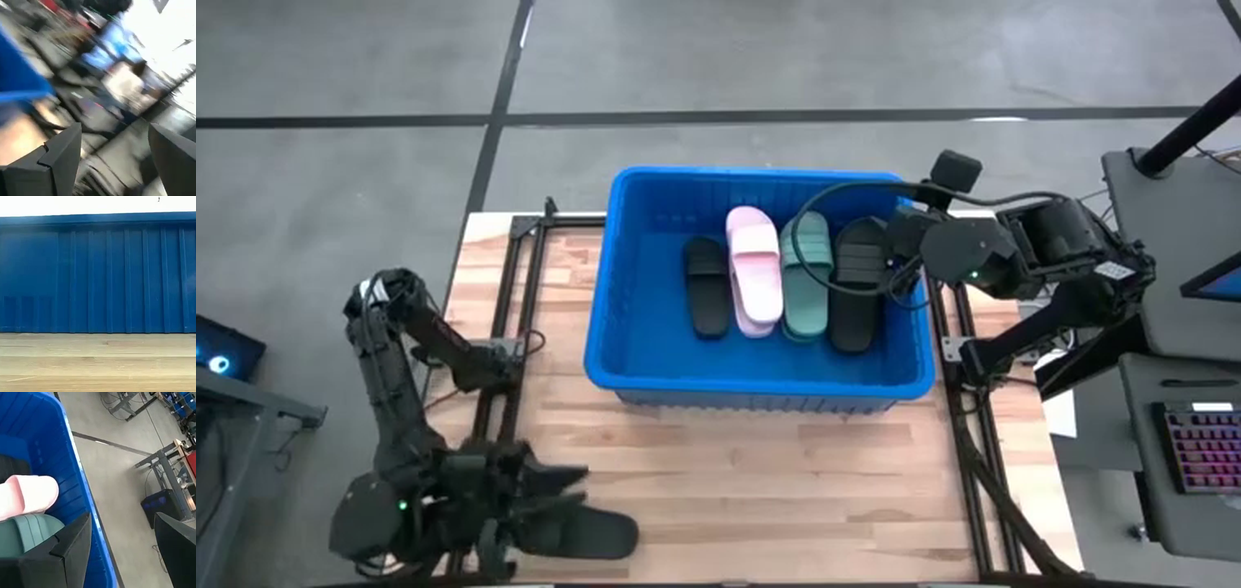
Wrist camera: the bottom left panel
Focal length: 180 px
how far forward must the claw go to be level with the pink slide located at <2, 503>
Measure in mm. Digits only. 245
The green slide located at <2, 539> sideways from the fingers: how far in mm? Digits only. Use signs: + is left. 225
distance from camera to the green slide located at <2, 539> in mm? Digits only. 350
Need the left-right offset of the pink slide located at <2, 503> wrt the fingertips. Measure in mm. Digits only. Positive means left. 241
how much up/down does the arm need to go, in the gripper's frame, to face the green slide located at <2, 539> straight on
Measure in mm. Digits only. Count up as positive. -162
